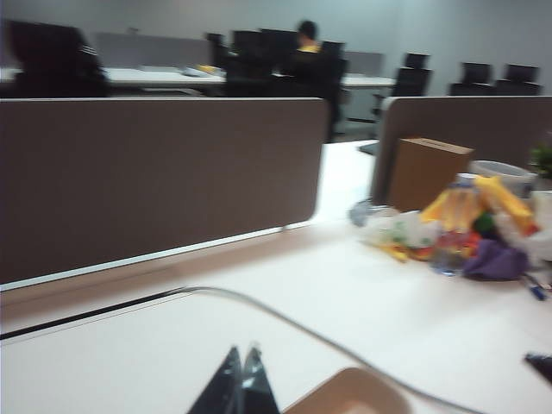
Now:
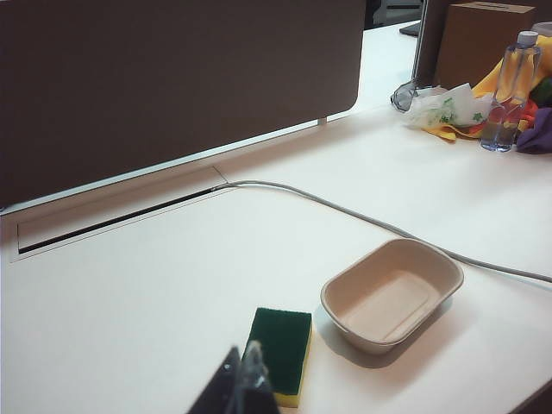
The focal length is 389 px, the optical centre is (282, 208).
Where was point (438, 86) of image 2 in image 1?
[390, 207]
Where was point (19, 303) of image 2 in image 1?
out of view
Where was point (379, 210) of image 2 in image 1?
[335, 328]
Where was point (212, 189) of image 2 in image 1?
[165, 293]
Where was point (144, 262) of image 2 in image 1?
[81, 376]
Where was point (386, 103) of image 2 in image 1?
[343, 217]
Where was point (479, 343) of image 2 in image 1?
out of view
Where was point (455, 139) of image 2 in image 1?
[406, 259]
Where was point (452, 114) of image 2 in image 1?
[403, 236]
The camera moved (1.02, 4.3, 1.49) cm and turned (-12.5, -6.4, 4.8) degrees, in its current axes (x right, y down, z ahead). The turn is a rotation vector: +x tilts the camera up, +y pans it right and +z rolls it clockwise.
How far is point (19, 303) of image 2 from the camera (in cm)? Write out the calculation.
Same point in image 1: out of view, so can't triangulate
Estimated depth ≈ 51.8 cm
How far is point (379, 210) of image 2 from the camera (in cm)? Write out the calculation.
Same point in image 1: (335, 328)
Lens distortion: small
With the camera's turn undone = (335, 328) rotated by (12.5, 6.4, -4.8) degrees = (383, 235)
Parallax in y = 235 - 210 = 25 px
Pixels from centre = 235 - 208 = 27 px
Depth = (focal length × move down - pixels from centre × move ahead) / parallax = (389 × 4.3 - 27 × 1.49) / 25 = (1672.7 - 40.23) / 25 = 1632.47 / 25 = 65.3 cm
